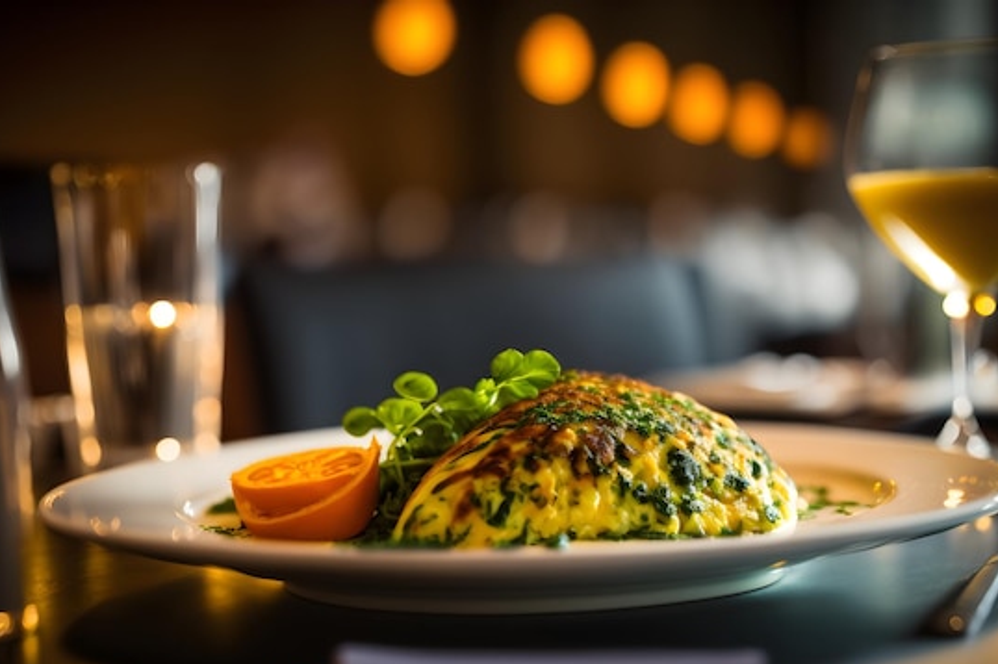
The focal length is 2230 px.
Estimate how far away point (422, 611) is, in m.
0.611
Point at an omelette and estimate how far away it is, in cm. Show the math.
Location: (600, 472)
Endpoints: (414, 490), (781, 468)
Size in the image = √((781 − 414)² + (490 − 468)²) = 368 px
True size ≈ 10.7 cm
Depth = focal length × true size / size in the image = 2230 × 10.7 / 368 = 64.8 cm
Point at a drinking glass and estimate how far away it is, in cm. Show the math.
Location: (967, 178)
Endpoints: (967, 449), (971, 41)
Size in the image = √((971 − 967)² + (449 − 41)²) = 408 px
True size ≈ 16.8 cm
Depth = focal length × true size / size in the image = 2230 × 16.8 / 408 = 91.8 cm
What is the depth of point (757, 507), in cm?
67.3
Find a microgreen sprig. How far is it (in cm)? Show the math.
Location: (442, 418)
Endpoints: (381, 462), (544, 351)
Size in the image = √((544 − 381)² + (462 − 351)²) = 197 px
True size ≈ 6.3 cm
Depth = focal length × true size / size in the image = 2230 × 6.3 / 197 = 71.3 cm
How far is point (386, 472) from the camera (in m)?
0.694
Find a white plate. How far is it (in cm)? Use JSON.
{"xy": [546, 572], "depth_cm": 56.9}
